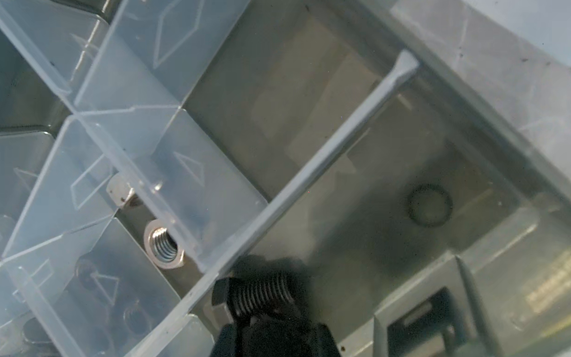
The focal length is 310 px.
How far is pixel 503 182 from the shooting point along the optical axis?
0.107 meters

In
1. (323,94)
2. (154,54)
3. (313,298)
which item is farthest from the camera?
(313,298)

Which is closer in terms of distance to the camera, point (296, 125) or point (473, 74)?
point (473, 74)

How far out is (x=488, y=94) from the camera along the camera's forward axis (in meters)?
0.108

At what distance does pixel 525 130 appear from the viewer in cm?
10.6

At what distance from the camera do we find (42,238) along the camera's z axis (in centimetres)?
12.9

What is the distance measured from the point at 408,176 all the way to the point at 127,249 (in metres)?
0.140

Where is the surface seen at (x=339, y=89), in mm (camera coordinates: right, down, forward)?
(21, -33, 121)

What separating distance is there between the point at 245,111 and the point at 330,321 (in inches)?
3.73

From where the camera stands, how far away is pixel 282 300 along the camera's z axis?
5.20 inches

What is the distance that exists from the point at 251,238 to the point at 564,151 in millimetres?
105

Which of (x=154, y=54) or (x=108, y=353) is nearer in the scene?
(x=154, y=54)

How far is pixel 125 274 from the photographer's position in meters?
0.152

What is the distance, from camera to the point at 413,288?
125 millimetres

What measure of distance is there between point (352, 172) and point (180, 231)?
69 millimetres

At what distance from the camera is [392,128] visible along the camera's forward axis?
0.117 meters

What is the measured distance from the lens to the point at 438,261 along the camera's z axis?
122mm

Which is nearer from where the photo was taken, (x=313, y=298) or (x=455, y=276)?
(x=455, y=276)

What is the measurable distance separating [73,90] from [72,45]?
0.095 ft

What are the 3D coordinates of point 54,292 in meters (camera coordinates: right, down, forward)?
(-0.093, 0.043, 0.125)

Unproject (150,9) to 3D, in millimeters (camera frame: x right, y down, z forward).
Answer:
(-39, -46, 87)

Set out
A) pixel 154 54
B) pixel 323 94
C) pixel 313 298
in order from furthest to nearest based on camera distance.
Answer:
pixel 313 298 > pixel 323 94 > pixel 154 54

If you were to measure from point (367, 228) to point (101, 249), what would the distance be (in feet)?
0.413
